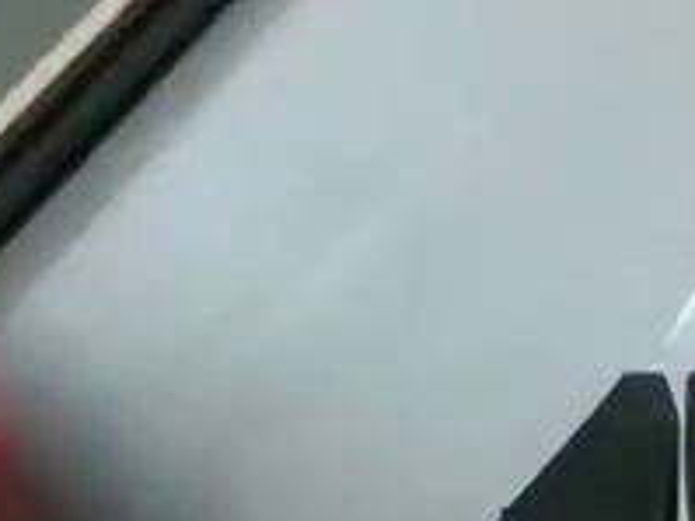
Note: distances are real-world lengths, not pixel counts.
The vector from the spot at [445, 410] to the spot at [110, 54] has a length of 168 millimeters.
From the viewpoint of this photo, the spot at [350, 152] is 385 millimeters away.
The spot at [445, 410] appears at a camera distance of 355 millimeters.
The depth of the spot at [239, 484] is 365 millimeters.
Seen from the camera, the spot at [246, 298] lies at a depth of 380 millimeters.
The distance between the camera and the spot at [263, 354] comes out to 373 millimeters.
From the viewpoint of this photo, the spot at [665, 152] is 359 millimeters away.
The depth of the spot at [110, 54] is 406 millimeters.
